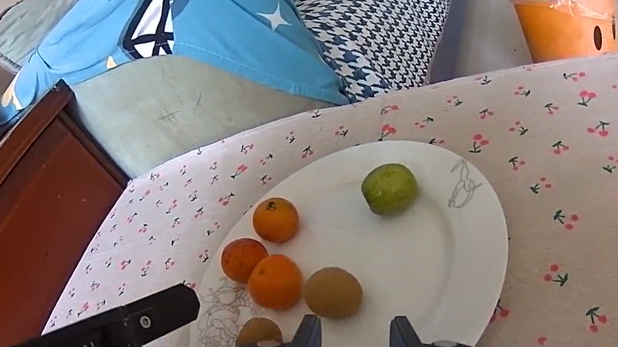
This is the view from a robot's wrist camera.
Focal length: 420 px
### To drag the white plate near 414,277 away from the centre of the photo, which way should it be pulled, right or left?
Right

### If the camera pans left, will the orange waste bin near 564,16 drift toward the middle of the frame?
No

